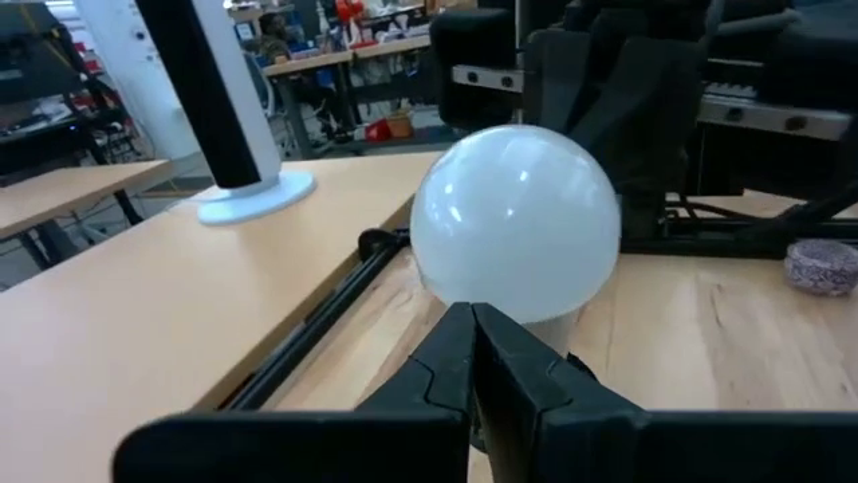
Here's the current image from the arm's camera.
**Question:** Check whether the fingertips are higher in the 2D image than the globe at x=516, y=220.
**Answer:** no

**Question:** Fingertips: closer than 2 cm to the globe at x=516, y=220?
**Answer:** no

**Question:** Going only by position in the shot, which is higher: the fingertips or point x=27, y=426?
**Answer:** the fingertips

